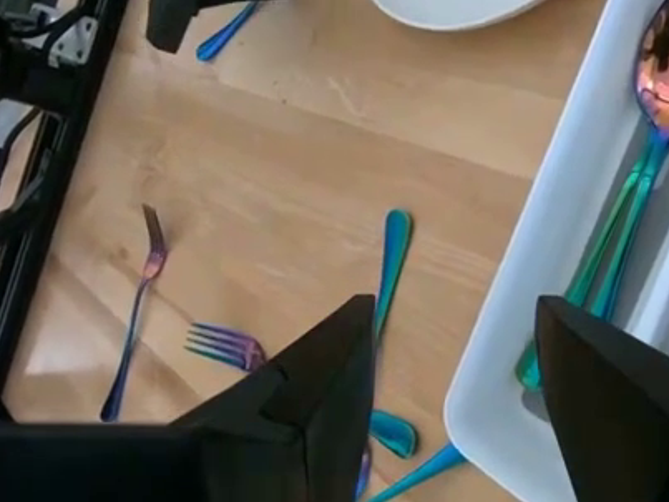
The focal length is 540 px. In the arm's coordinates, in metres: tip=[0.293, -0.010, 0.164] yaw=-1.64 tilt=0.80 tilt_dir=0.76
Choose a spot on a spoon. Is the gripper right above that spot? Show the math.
Spoon: at (666, 73)
Spot straight below the gripper: (644, 304)
Offset right in the picture ~ 0.014 m
Offset up in the picture ~ 0.099 m
Picture right, in the arm's axes = (cos(yaw), sin(yaw)) = (cos(-1.64), sin(-1.64)) = (-0.069, -0.998)
Picture up, in the arm's axes = (-sin(yaw), cos(yaw)) = (0.998, -0.069)
Move = offset right * picture right + offset up * picture up = 0.014 * (-0.069, -0.998) + 0.099 * (0.998, -0.069) = (0.098, -0.021) m
Goal = tip + move = (0.293, -0.010) + (0.098, -0.021) = (0.391, -0.031) m
Distance to move = sqrt(0.098**2 + (-0.021)**2) = 0.100 m
Lined up (within 0.02 m)? 0.100 >= 0.02, so no
